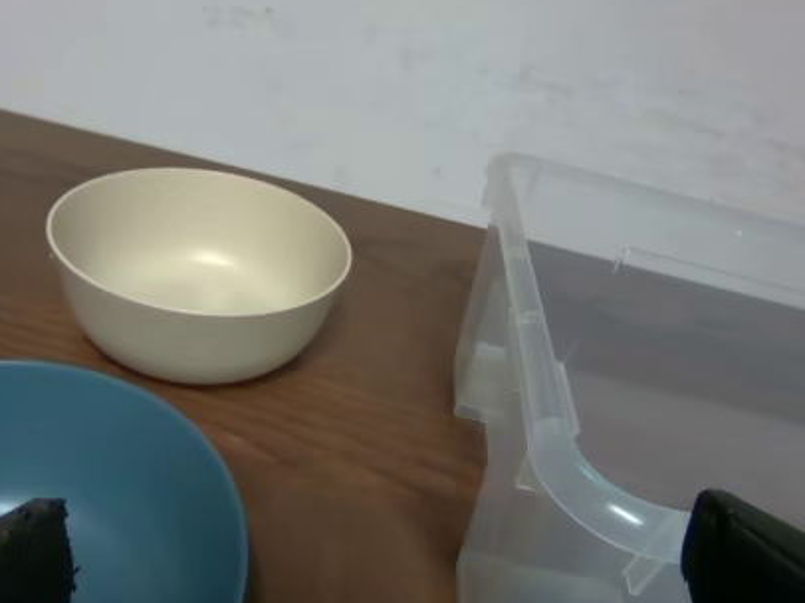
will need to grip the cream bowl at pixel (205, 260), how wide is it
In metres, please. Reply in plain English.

The real width of the cream bowl at pixel (205, 260) is roughly 0.148 m.

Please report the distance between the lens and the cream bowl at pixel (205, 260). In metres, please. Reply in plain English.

The range from the camera to the cream bowl at pixel (205, 260) is 0.439 m.

